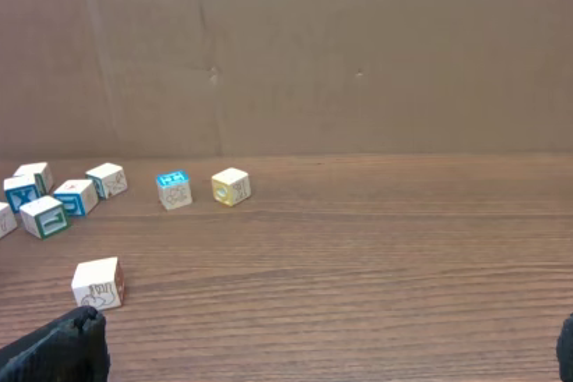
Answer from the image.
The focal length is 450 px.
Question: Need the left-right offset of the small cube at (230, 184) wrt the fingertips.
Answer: Maybe 127 mm left.

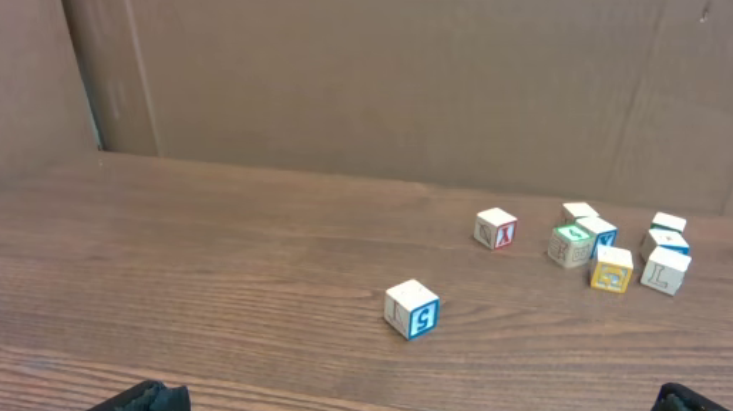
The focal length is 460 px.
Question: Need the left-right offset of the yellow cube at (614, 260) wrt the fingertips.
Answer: Maybe 191 mm right.

